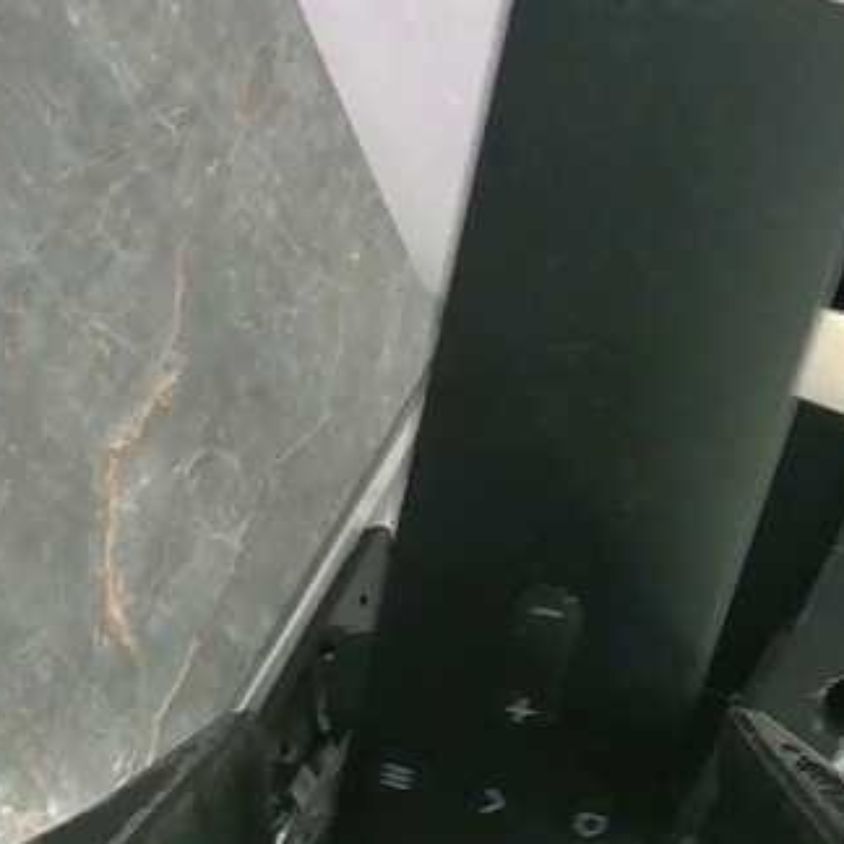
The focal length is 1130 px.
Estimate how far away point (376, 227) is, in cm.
64.1
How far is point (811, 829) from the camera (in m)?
0.099
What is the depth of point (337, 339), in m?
0.593
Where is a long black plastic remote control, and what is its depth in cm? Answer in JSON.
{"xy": [681, 147], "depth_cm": 11.4}
